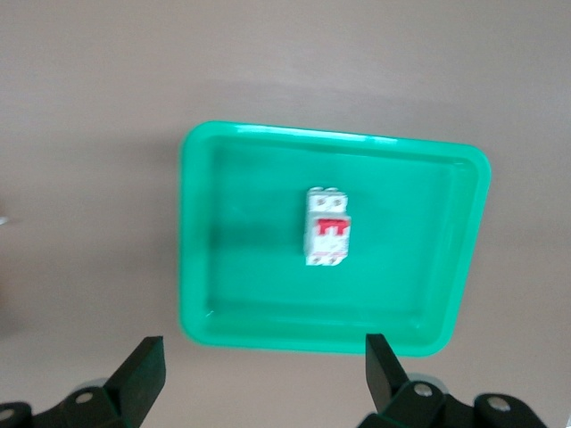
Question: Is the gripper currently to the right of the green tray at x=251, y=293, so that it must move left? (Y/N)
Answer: Y

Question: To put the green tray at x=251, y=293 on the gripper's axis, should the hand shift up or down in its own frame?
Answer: Down

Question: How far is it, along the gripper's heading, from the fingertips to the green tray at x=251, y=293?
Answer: Around 25 centimetres

